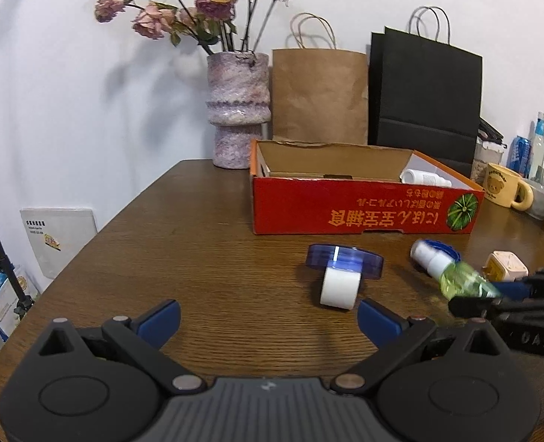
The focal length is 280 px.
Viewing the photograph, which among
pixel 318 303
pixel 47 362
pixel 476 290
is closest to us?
pixel 47 362

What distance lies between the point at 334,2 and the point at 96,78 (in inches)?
24.90

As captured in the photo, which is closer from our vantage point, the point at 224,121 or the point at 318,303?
the point at 318,303

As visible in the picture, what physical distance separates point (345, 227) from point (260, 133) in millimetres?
325

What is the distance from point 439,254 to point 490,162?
0.522 meters

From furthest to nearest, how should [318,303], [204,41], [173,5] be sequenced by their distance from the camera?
[173,5]
[204,41]
[318,303]

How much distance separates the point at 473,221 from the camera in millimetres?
332

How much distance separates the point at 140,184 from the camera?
2.325 ft

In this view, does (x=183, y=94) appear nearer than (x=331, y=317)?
No

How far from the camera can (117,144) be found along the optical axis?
65.8cm

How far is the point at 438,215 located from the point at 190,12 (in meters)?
0.577

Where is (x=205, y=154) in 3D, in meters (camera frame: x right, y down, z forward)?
(-0.164, -0.166, 0.667)

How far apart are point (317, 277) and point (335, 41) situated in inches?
21.47

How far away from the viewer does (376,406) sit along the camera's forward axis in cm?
4.8

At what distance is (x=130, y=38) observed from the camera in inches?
20.76

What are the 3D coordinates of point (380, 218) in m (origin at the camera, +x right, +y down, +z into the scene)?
(0.131, -0.004, 0.319)

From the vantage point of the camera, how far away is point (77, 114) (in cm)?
61.5

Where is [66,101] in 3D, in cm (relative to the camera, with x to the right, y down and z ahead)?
(-60.0, -36.0, 59.4)

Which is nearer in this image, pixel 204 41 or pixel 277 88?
pixel 204 41

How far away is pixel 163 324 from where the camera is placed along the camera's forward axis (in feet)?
0.373

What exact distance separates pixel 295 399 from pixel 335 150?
0.498m

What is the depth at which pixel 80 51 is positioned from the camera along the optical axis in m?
0.530

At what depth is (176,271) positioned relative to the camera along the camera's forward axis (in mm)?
258
